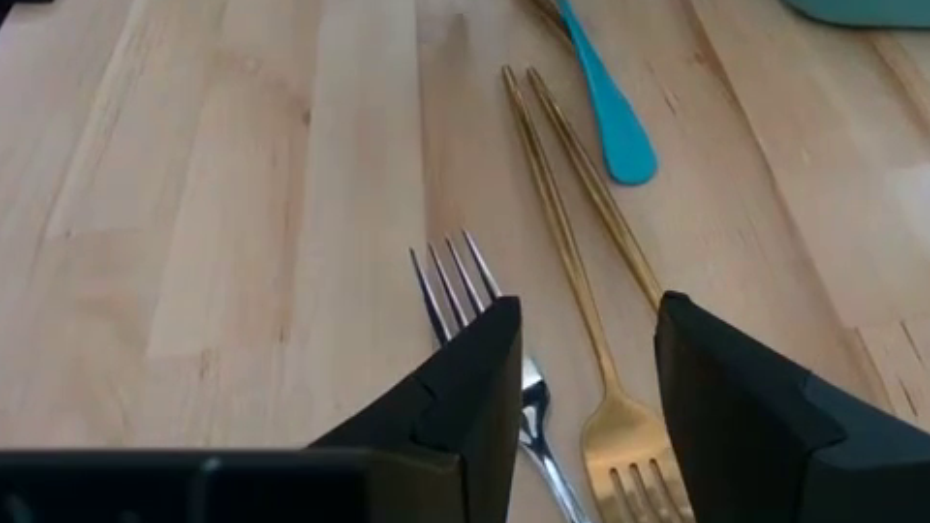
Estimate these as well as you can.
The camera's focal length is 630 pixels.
If this photo were rotated a quarter turn anticlockwise, which part would the gold fork at (628, 452) end up in, top or bottom?
A: bottom B: top
B
Which is safer from a crop that removes the bottom part of the photo, the blue handle at (624, 138) or the gold fork at (628, 452)?
A: the blue handle B: the gold fork
A
